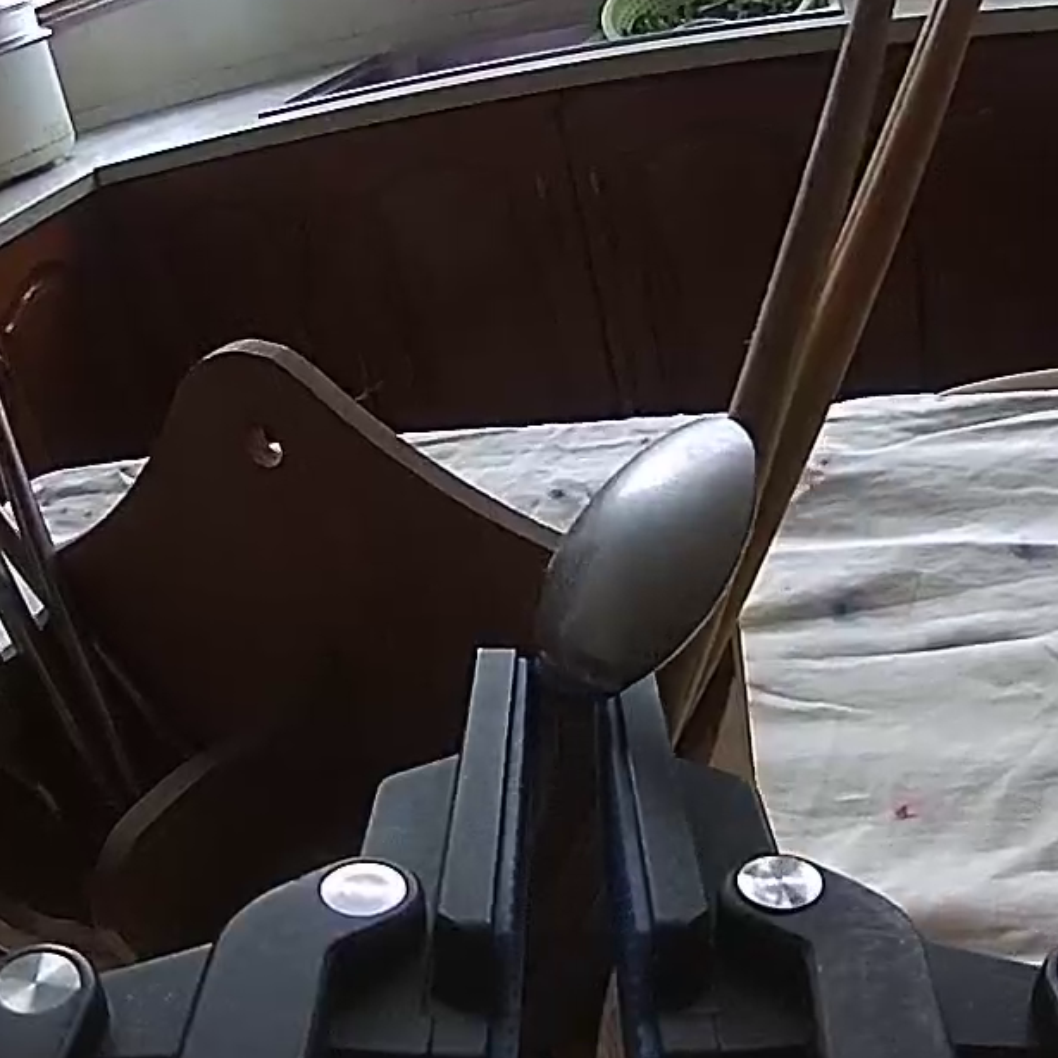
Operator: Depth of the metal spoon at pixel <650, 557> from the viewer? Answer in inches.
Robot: roughly 4.2 in
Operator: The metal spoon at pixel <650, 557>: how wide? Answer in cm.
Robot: roughly 1.7 cm
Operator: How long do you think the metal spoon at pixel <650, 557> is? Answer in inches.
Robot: roughly 1.3 in
